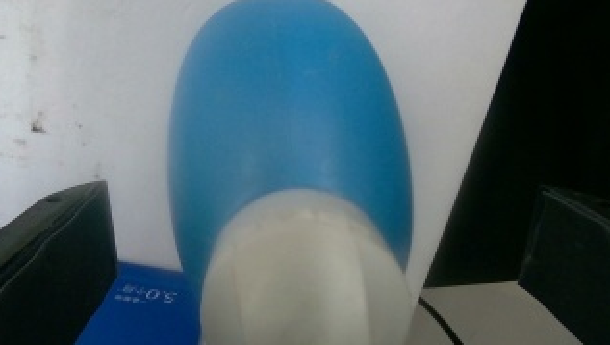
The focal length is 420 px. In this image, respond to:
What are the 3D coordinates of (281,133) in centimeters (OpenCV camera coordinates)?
(-0.4, -0.7, 7.7)

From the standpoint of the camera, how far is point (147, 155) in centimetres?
24.2

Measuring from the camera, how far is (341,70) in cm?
8.5

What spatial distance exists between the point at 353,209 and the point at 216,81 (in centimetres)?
3.8

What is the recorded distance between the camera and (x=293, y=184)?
0.07 metres

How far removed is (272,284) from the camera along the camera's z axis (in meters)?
0.06

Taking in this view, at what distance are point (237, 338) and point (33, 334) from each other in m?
0.04

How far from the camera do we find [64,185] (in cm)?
24.4

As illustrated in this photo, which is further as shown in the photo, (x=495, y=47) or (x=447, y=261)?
(x=447, y=261)

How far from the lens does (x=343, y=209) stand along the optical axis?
0.07 m

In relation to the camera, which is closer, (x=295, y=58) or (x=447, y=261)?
(x=295, y=58)

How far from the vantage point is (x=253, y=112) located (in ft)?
0.26

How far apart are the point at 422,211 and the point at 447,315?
3.006 feet

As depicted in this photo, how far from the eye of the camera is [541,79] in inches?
15.09

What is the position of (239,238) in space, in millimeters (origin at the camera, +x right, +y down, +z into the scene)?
(-10, 10, 65)

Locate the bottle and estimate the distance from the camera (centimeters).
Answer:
[291,116], 7.8 centimeters

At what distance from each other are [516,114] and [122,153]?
0.34 m

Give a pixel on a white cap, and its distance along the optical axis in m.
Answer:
(305, 290), 0.052 m

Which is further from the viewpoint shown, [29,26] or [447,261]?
[447,261]
